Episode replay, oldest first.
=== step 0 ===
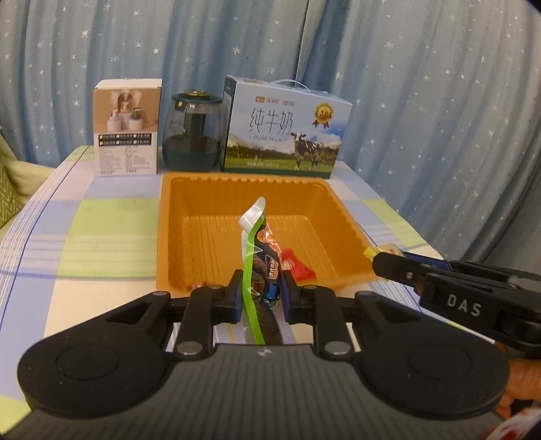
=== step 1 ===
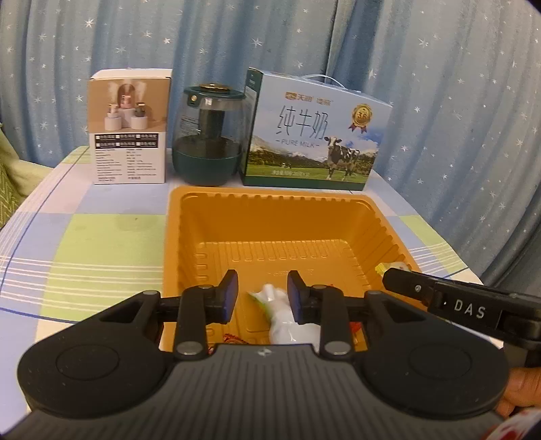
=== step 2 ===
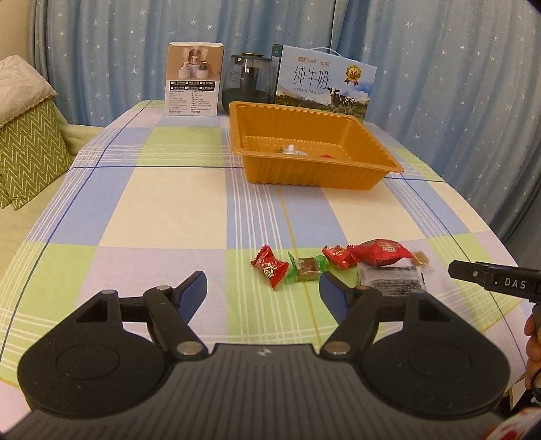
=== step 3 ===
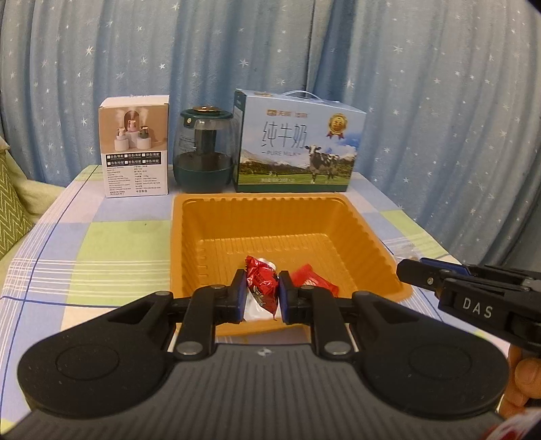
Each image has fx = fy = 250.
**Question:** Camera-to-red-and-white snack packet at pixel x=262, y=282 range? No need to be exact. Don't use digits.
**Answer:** One hundred forty millimetres.

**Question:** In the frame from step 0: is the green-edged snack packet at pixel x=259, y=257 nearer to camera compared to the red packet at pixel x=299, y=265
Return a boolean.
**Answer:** True

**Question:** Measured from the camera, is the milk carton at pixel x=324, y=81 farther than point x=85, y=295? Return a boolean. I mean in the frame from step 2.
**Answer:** True

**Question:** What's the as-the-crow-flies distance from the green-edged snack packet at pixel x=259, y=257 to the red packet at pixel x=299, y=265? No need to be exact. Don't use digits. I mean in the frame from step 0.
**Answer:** One hundred eighty-three millimetres.

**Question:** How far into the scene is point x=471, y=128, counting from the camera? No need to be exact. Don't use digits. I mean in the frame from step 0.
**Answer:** Seven hundred thirty millimetres.

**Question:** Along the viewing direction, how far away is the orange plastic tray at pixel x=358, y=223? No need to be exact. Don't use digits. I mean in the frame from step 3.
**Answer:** Three hundred sixty-two millimetres.

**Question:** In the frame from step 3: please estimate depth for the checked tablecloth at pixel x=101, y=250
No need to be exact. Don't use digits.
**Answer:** Three hundred twenty-three millimetres.

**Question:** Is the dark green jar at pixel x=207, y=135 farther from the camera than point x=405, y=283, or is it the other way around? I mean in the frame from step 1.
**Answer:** The dark green jar at pixel x=207, y=135.

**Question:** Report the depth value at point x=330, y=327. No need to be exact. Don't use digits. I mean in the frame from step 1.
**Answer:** Seventy millimetres.

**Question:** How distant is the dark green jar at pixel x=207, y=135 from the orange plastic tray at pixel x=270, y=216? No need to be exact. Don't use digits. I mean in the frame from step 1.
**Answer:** One hundred seventy-three millimetres.

